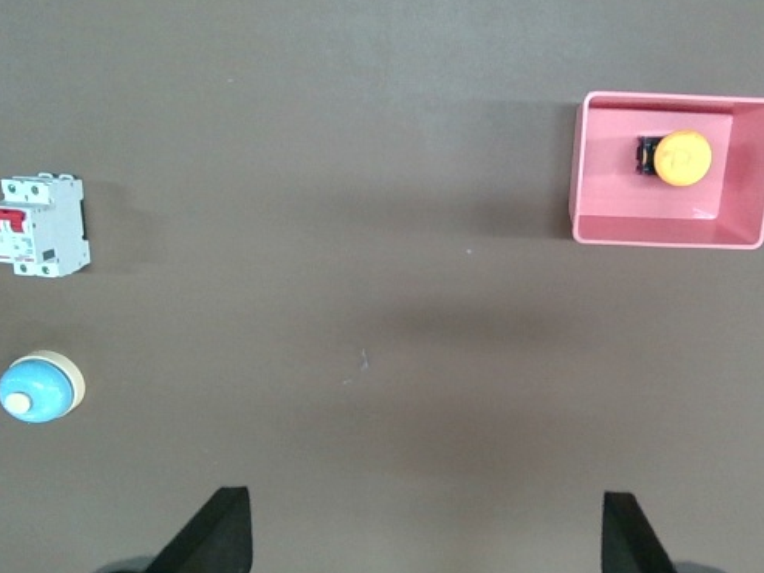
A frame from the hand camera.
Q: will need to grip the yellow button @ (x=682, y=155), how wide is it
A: Roughly 39 mm.
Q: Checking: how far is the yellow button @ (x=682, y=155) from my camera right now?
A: Roughly 415 mm.
